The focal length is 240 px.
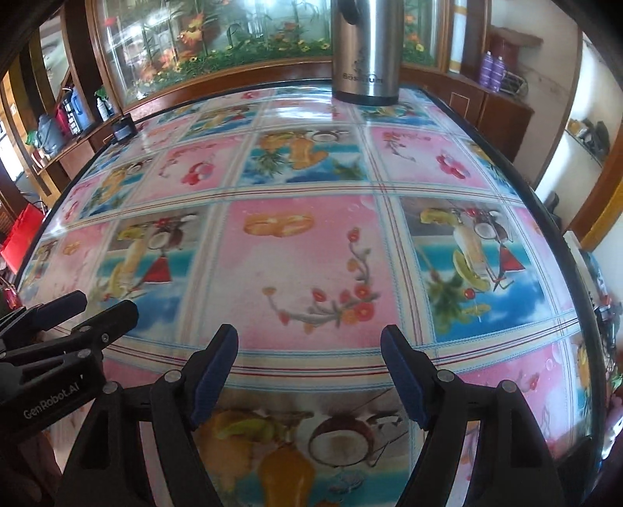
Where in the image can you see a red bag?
(19, 233)

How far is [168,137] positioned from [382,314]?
0.42m

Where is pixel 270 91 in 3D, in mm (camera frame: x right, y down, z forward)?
(-80, -356, 397)

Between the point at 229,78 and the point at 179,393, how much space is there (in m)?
1.24

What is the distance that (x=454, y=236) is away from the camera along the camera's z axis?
6.44 inches

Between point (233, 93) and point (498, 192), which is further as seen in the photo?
point (233, 93)

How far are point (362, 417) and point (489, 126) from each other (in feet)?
4.61

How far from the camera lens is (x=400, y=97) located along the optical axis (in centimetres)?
35.8

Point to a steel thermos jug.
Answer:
(366, 51)

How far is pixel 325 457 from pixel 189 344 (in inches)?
4.02

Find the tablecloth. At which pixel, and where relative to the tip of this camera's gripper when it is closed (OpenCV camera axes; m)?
(295,265), offset (-0.010, -0.035, 0.028)

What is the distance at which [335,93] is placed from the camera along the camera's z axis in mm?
339

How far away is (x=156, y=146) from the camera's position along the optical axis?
1.004ft

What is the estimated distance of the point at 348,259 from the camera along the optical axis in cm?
15.7

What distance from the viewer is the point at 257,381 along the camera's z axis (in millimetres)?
117

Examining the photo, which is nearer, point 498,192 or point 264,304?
point 264,304

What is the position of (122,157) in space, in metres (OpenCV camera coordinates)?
(-0.350, -0.199, 0.314)

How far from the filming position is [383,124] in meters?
0.28

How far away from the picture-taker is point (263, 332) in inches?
5.23

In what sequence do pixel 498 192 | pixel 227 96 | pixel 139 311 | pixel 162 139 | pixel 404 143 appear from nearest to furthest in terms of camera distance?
1. pixel 139 311
2. pixel 498 192
3. pixel 404 143
4. pixel 162 139
5. pixel 227 96
